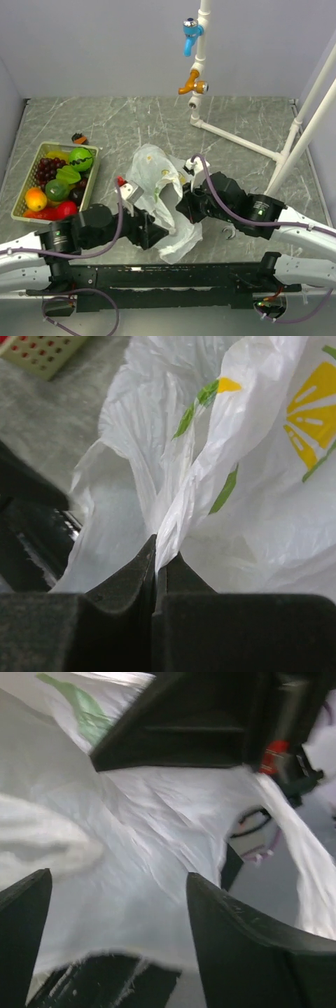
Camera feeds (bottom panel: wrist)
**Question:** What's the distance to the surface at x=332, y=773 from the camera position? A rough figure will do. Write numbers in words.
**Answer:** thirty-seven centimetres

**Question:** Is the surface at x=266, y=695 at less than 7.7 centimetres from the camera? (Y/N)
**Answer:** N

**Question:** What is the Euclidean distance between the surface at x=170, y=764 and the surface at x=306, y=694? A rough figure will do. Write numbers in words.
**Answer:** seven centimetres

